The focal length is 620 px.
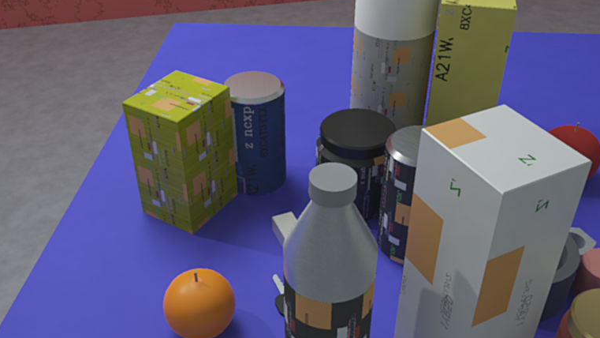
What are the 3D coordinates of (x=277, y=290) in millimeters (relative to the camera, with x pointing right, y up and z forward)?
(-21, -111, 572)

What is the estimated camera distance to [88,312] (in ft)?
1.809

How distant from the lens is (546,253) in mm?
402

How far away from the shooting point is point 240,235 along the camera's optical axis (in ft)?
2.074

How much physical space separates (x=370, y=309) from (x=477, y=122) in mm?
148

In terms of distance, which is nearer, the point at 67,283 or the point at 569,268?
the point at 569,268

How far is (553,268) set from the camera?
416 millimetres

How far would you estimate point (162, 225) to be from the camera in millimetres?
645

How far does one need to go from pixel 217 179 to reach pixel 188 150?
0.221ft

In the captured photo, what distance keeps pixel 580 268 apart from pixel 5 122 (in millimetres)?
2348

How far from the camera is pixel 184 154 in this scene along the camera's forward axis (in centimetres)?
57.7

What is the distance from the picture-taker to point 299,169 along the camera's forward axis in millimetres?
725

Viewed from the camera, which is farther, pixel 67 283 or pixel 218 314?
pixel 67 283

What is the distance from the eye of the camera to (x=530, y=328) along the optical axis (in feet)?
1.477

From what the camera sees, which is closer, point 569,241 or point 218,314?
point 218,314

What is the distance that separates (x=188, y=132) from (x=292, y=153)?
0.201 metres

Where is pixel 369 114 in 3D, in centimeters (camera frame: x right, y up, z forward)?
(7.1, 5.7, 64.2)
